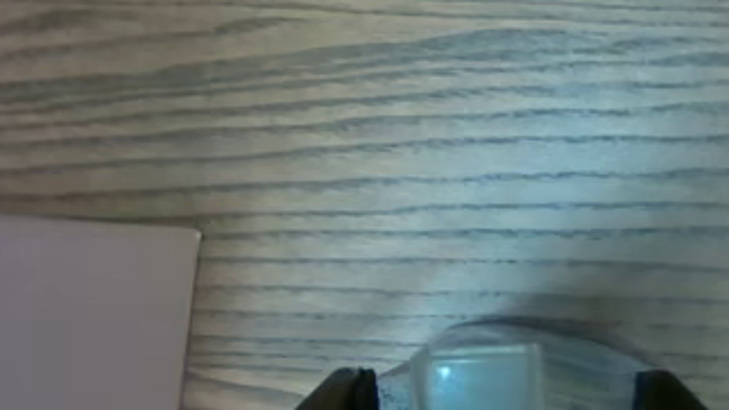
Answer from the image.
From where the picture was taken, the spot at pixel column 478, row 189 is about two hundred thirty-four millimetres away.
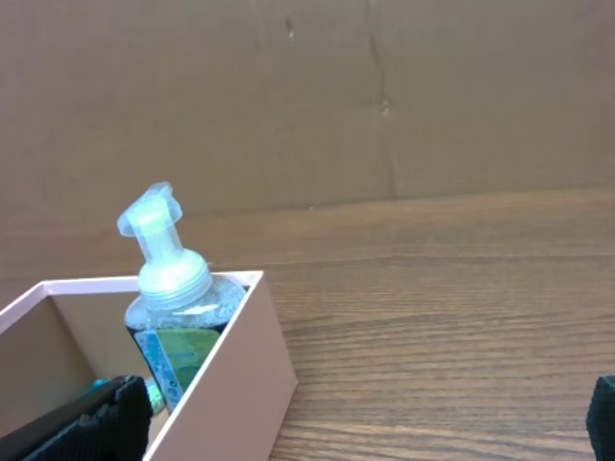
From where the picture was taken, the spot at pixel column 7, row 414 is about three hundred forty-five millimetres away.
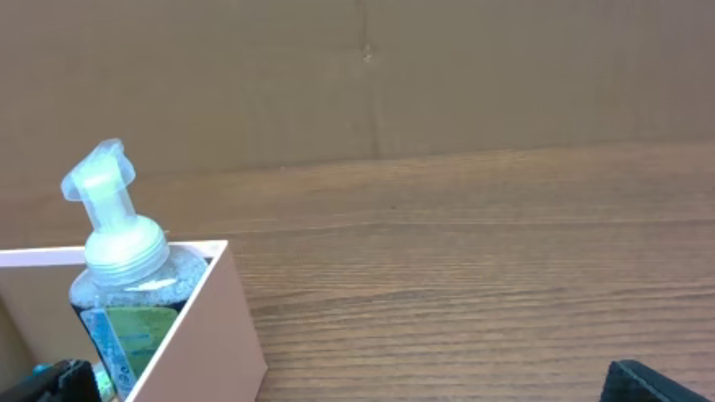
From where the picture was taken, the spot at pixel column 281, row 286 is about four hundred thirty-nine millimetres away.
